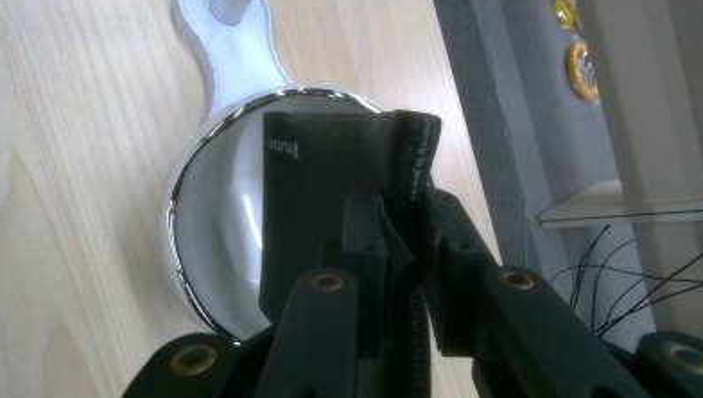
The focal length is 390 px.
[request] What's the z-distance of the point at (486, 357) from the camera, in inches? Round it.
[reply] approximately 3 inches
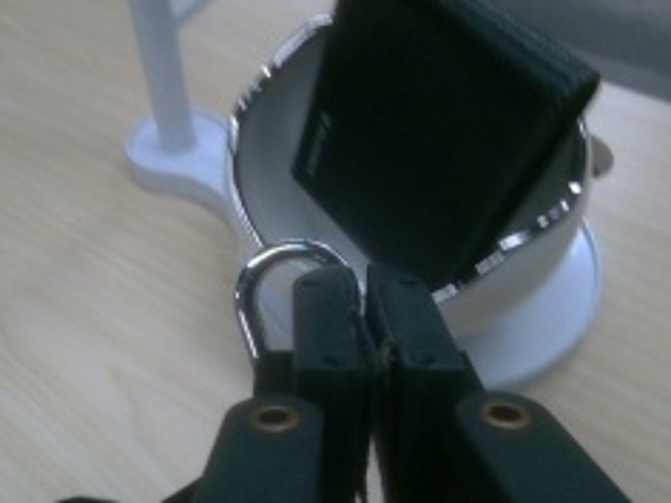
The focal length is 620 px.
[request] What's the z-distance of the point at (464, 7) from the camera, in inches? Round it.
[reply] approximately 7 inches
